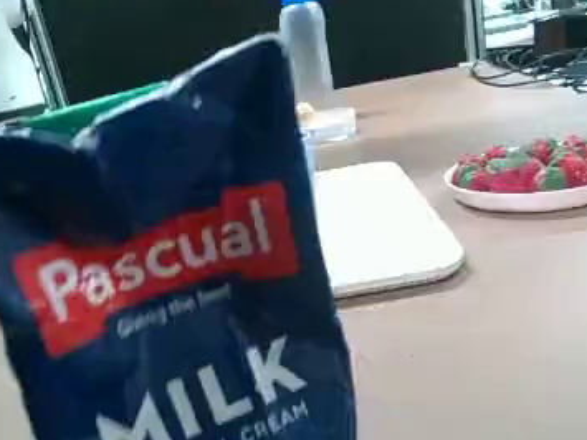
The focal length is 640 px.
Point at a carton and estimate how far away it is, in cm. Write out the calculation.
Pixel: (194, 384)
Opposite edges: (35, 434), (349, 354)
Span in the image = sqrt((349 - 35)^2 + (434 - 354)^2) = 324 px
Physical span: about 6.7 cm
Distance from the camera = focal length * physical span / span in the image = 640 * 6.7 / 324 = 13.2 cm
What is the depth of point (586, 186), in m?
0.567
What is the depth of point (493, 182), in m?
0.604
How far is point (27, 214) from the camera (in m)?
0.116
